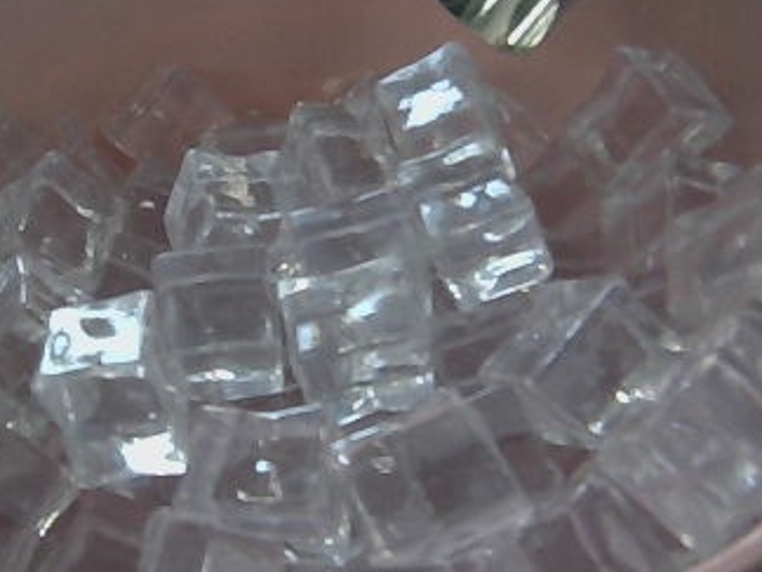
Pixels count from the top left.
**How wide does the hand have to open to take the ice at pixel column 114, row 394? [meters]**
0.024 m

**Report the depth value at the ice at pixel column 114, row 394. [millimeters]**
184 mm

